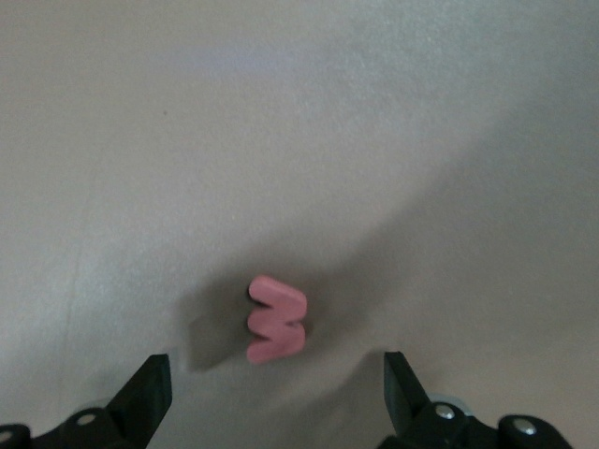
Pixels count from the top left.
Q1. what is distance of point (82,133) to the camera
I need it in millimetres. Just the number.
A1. 151

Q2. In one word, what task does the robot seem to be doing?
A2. Grasping

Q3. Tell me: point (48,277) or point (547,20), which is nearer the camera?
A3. point (547,20)

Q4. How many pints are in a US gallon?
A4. Eight pints

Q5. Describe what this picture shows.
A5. A small pink letter-shaped piece lies on a plain greyish surface, with two black gripper jaws at the bottom edge and soft shadows around it.

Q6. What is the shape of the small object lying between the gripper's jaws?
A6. Zigzag, like an M or W

